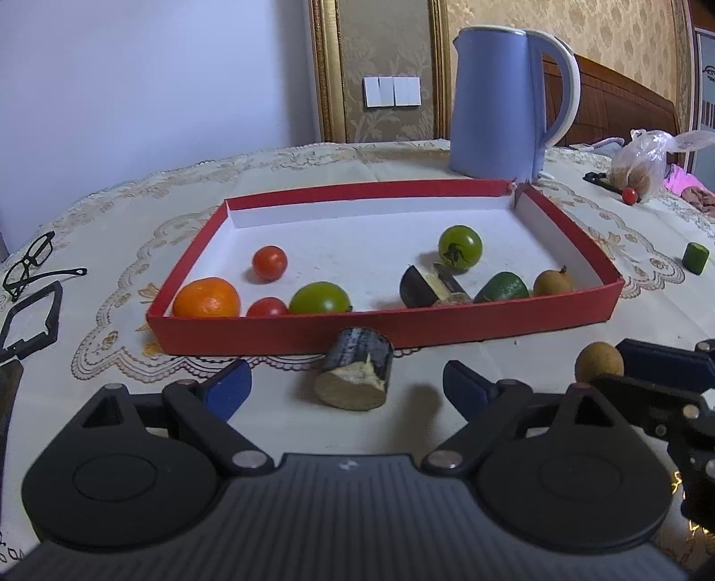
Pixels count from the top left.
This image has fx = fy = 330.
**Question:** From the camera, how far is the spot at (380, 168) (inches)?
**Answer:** approx. 19.3in

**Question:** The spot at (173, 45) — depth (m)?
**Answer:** approx. 0.669m

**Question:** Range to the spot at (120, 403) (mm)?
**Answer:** approx. 76mm

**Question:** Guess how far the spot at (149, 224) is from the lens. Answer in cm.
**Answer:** approx. 39.1cm

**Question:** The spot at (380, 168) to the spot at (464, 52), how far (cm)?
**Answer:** approx. 22.8cm

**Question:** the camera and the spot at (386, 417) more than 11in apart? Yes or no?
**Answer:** no

